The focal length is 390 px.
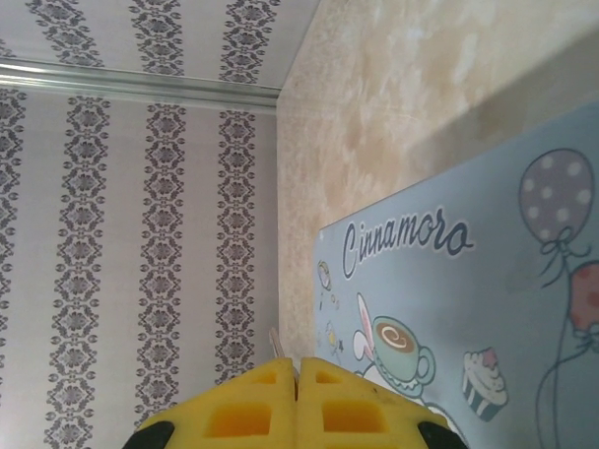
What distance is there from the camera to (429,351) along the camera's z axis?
10.6cm

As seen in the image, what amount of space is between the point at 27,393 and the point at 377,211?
716 mm

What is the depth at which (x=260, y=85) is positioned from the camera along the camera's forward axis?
752 millimetres

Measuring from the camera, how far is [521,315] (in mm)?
76

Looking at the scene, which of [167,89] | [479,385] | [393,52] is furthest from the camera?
[167,89]

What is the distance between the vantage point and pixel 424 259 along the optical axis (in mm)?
110

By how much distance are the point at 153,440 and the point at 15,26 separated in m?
0.728

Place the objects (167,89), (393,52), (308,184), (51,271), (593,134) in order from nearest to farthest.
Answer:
(593,134)
(393,52)
(308,184)
(51,271)
(167,89)

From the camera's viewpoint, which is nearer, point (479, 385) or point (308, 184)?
point (479, 385)

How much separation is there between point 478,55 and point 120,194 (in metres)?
0.641

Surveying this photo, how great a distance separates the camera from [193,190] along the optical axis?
72.5 centimetres

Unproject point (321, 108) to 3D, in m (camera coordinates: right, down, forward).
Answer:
(0.026, -0.136, 0.458)

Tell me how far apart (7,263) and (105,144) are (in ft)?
0.842

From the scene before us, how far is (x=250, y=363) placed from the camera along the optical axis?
0.701m

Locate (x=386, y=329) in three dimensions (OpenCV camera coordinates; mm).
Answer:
(29, 35, 130)

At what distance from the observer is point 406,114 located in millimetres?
269

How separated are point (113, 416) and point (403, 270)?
2.260ft

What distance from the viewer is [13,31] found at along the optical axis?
58.0 centimetres

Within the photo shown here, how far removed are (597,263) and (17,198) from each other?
786mm

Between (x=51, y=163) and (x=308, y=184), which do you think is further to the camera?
(x=51, y=163)

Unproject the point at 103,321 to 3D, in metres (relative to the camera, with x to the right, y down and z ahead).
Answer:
(-0.334, 0.166, 0.651)

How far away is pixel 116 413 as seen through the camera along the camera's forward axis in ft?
2.082

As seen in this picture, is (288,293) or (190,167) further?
(190,167)
